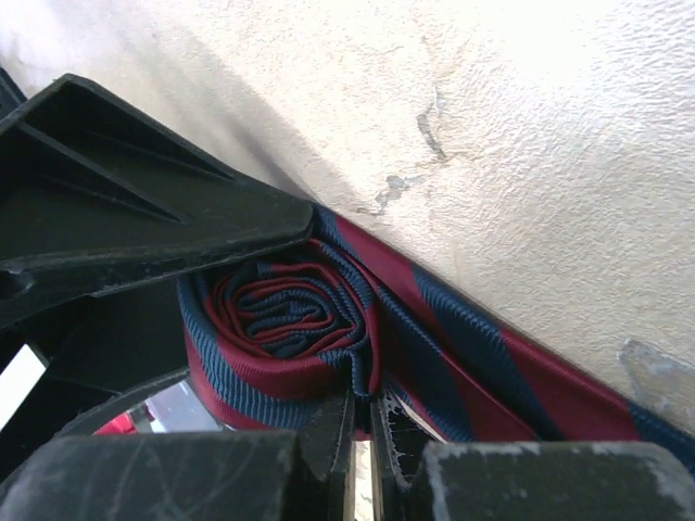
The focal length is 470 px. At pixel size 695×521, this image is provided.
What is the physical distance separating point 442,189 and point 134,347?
13.1cm

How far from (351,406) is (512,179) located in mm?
66

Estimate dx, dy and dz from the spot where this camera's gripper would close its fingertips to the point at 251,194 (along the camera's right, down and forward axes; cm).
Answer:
(-3.5, -5.8, 0.2)

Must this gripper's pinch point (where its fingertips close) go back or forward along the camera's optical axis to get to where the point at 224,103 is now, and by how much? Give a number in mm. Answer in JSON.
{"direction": "forward", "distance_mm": 26}

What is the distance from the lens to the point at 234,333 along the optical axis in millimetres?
143

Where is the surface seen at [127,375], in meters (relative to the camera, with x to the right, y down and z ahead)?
(-0.079, 0.041, 0.173)

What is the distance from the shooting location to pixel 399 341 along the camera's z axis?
13.8cm

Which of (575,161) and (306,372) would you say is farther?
(306,372)

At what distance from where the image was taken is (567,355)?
4.19 inches

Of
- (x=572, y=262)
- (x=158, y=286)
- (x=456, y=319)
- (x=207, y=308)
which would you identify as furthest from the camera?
(x=158, y=286)

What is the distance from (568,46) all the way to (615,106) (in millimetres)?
13

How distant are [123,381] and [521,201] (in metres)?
0.149

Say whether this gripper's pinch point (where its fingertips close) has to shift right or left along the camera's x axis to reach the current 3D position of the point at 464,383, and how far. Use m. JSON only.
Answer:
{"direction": "right", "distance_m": 0.026}

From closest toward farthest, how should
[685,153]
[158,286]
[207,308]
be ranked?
[685,153]
[207,308]
[158,286]

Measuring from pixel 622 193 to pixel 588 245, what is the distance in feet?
0.043

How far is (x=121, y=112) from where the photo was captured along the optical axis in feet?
0.459

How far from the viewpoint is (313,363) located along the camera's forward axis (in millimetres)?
132

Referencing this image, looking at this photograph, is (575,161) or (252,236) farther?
(252,236)

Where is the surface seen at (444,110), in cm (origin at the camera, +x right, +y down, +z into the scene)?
(2.1, -3.2, 10.1)

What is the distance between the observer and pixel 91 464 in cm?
3.2

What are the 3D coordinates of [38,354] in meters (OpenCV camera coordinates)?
(-0.110, 0.033, 0.171)

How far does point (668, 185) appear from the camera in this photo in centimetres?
7.4

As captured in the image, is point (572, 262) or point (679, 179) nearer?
point (679, 179)

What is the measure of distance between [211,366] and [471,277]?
79 mm

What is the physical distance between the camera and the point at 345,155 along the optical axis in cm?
13.4

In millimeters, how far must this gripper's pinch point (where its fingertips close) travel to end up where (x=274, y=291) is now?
40

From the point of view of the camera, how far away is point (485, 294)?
11.7cm
